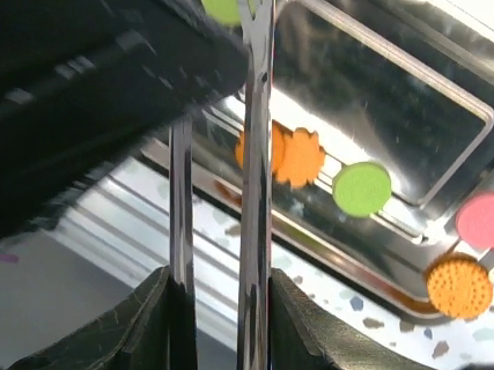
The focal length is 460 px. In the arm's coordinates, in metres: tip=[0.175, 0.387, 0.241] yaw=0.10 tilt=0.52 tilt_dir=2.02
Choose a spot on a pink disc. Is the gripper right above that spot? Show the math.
Pink disc: pixel (488, 217)
Where the gripper would land: (278, 140)
Error right in the picture ≈ 0.163 m
Error up in the picture ≈ -0.056 m
Picture right, in the arm's axes = (cos(yaw), sin(yaw)) = (cos(0.10), sin(0.10)) = (0.995, 0.100)
Picture up, in the arm's axes = (-sin(yaw), cos(yaw)) = (-0.100, 0.995)
Move = error right * picture right + error up * picture up = 0.163 * (0.995, 0.100) + (-0.056) * (-0.100, 0.995) = (0.168, -0.039) m
Target = tip + move = (0.175, 0.387) + (0.168, -0.039) = (0.343, 0.348) m
Distance to move = sqrt(0.168^2 + (-0.039)^2) = 0.172 m
Lined up (within 0.02 m)? 0.172 >= 0.02, so no
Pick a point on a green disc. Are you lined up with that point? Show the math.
Green disc: pixel (362, 189)
Where the gripper would land: (278, 140)
Error right in the picture ≈ 0.067 m
Error up in the picture ≈ -0.038 m
Picture right, in the arm's axes = (cos(yaw), sin(yaw)) = (cos(0.10), sin(0.10)) = (0.995, 0.100)
Picture up, in the arm's axes = (-sin(yaw), cos(yaw)) = (-0.100, 0.995)
Move = error right * picture right + error up * picture up = 0.067 * (0.995, 0.100) + (-0.038) * (-0.100, 0.995) = (0.070, -0.031) m
Target = tip + move = (0.175, 0.387) + (0.070, -0.031) = (0.245, 0.356) m
Distance to move = sqrt(0.070^2 + (-0.031)^2) = 0.077 m
Lined up (within 0.02 m)? 0.077 >= 0.02, so no
